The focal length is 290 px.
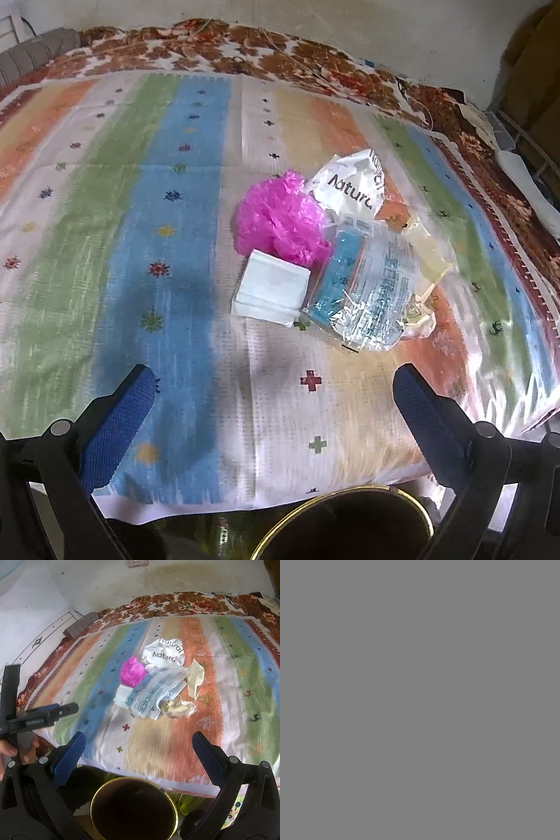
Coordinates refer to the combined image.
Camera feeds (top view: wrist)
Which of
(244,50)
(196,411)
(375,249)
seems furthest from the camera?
(244,50)

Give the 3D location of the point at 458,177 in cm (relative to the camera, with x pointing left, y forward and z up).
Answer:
(-48.8, 66.1, 28.1)

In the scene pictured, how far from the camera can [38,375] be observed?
0.624ft

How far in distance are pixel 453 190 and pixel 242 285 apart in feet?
1.96

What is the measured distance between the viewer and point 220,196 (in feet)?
1.21

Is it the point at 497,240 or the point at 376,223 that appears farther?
the point at 497,240

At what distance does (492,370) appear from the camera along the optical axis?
0.34 meters

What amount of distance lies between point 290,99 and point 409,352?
2.017 feet

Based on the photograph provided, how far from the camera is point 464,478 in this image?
0.177ft

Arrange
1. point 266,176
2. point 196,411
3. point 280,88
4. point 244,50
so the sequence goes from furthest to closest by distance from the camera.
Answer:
1. point 244,50
2. point 280,88
3. point 266,176
4. point 196,411

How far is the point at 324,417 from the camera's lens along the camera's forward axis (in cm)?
24.2

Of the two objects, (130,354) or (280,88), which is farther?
(280,88)

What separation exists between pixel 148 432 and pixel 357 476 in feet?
0.66

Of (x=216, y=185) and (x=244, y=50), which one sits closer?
(x=216, y=185)

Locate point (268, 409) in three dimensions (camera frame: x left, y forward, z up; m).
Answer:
(0.010, 0.235, -0.111)

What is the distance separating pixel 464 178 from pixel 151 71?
2.931 ft

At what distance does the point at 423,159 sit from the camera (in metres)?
0.65

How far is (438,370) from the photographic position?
30.6 centimetres

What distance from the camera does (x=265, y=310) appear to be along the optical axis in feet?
0.92

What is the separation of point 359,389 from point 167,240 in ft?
0.84

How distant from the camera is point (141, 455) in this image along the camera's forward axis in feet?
0.62

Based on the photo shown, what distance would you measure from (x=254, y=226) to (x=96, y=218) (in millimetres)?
197

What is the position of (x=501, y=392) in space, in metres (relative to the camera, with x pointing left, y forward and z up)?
(-0.331, 0.321, -0.164)
